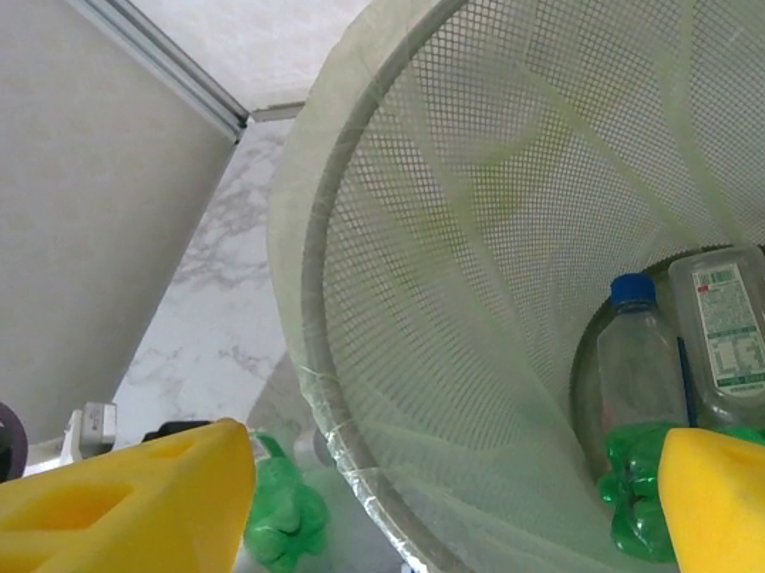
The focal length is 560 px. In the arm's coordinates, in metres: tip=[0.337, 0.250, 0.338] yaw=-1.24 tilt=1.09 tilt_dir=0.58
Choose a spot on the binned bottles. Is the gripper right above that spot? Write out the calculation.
Binned bottles: pixel (717, 322)
Spot straight below the gripper: (655, 559)
Offset right in the image: about 0.052 m
Offset up in the image: about 0.127 m
Image right, in the arm's axes = (cos(yaw), sin(yaw)) = (cos(-1.24), sin(-1.24)) = (0.325, -0.946)
Image up, in the arm's axes = (-sin(yaw), cos(yaw)) = (0.946, 0.325)
Move = offset right * image right + offset up * image up = 0.052 * (0.325, -0.946) + 0.127 * (0.946, 0.325) = (0.137, -0.008) m
Target = tip + move = (0.337, 0.250) + (0.137, -0.008) = (0.474, 0.242) m
Distance to move = sqrt(0.137^2 + (-0.008)^2) = 0.137 m
Lined up (within 0.02 m)? 0.137 >= 0.02, so no
